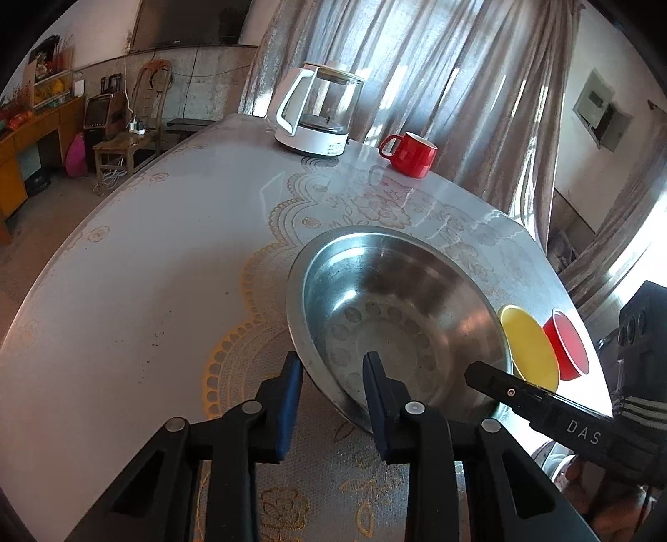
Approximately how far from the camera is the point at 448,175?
1466 millimetres

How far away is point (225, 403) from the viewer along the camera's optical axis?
5.24 inches

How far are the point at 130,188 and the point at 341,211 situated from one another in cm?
27.4

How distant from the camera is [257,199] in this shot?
0.902 feet

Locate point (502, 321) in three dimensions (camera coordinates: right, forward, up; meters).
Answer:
(0.172, 0.216, -0.030)

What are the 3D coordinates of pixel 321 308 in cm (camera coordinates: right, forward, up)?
(-0.7, 18.7, -1.3)

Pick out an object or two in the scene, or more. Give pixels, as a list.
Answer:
- lace-patterned counter (125,292)

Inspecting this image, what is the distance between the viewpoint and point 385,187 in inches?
16.22

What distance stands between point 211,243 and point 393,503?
24.9 centimetres

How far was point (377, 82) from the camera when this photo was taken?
3.752 feet

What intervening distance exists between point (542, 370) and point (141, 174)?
551 mm

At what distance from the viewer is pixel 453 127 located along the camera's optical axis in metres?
1.28

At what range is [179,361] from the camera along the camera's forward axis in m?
0.14

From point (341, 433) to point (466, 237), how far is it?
1.282 ft

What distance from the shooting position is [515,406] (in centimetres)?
11.1

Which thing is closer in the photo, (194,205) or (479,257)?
(194,205)

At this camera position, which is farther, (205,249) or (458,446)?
(205,249)

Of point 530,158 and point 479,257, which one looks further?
point 530,158
